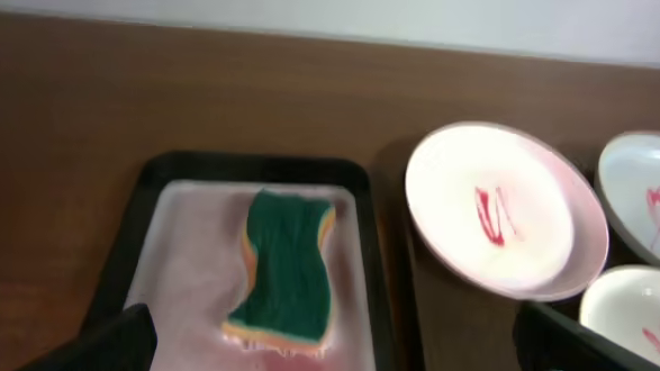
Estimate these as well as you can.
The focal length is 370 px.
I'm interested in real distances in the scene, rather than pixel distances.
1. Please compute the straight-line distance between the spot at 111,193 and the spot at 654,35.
I'd say 0.814 m.
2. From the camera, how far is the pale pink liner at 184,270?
The pale pink liner at 184,270 sits about 0.280 m away.
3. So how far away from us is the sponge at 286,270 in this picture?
Its depth is about 0.259 m.
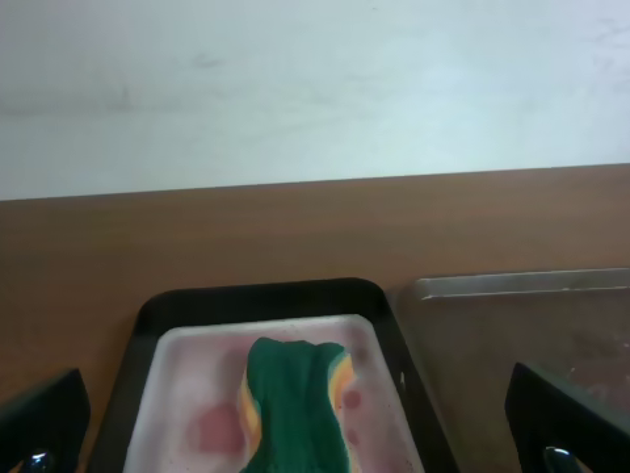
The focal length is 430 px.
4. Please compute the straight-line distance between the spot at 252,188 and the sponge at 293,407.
I'd say 0.408 m.
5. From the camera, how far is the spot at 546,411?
The spot at 546,411 sits about 0.081 m away.
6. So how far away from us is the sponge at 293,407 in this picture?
Its depth is about 0.252 m.
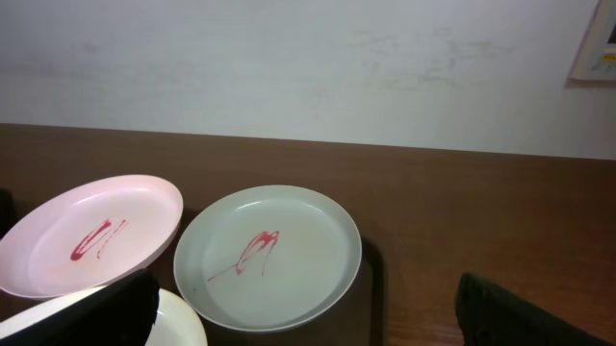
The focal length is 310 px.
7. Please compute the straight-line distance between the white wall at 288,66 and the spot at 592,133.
I'd say 0.544 m.
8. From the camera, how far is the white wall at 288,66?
The white wall at 288,66 sits about 0.578 m away.
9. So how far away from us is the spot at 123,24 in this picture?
Its depth is about 0.586 m.
